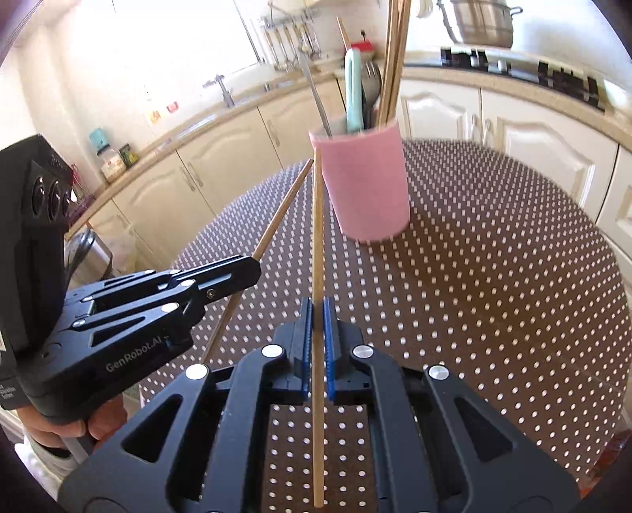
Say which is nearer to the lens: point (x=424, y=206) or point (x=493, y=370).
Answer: point (x=493, y=370)
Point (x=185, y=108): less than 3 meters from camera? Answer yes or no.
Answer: yes
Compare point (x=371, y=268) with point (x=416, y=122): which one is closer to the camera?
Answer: point (x=371, y=268)
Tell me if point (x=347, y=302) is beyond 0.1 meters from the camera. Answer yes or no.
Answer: yes
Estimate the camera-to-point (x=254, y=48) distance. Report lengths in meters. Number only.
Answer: 1.243
